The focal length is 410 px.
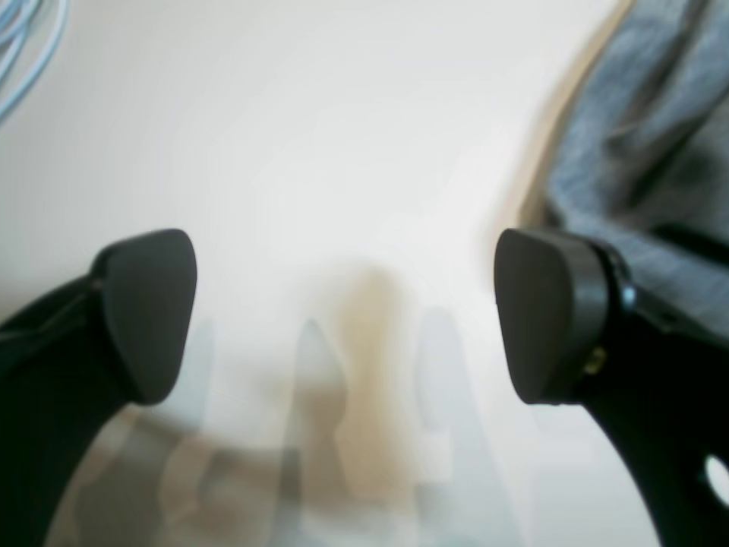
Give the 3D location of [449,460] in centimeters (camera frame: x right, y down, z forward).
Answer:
(3.5, 7.7, 16.9)

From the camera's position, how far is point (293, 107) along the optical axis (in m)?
0.206

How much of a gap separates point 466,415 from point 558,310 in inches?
4.51

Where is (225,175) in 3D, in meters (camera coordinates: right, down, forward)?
(-0.070, -0.049, 0.206)

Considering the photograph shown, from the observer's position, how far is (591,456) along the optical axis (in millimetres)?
161

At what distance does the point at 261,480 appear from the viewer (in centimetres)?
18.0

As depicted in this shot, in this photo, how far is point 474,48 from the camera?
0.201 meters

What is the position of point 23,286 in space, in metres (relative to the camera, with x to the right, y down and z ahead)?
(-0.174, 0.007, 0.204)

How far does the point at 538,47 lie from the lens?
7.74 inches

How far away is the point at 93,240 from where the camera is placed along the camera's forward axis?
206mm

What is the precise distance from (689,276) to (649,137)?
62mm

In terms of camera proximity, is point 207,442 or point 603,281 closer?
point 603,281

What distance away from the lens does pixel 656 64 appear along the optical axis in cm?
18.9

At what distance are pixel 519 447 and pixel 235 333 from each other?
13.4 centimetres

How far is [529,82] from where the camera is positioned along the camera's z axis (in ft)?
0.640

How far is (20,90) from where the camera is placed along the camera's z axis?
0.717 ft

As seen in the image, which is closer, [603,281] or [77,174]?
[603,281]

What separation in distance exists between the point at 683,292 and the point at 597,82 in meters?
0.097

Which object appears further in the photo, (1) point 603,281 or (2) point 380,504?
(2) point 380,504

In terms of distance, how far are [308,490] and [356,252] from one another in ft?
0.351

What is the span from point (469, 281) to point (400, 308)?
0.108ft
